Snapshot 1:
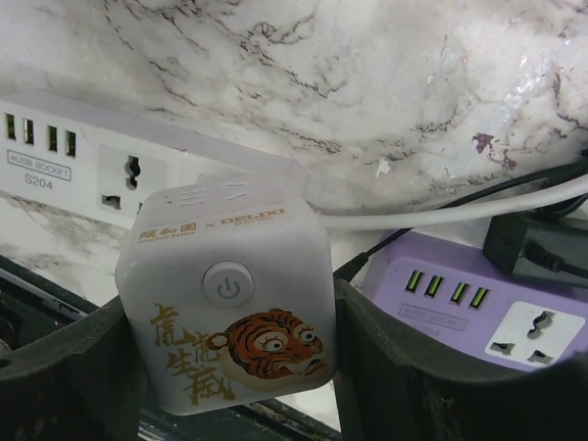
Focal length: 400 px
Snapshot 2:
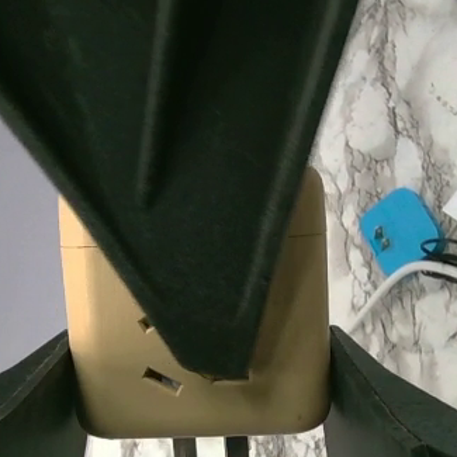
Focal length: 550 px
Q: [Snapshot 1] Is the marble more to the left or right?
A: Right.
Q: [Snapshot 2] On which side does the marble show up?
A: Right.
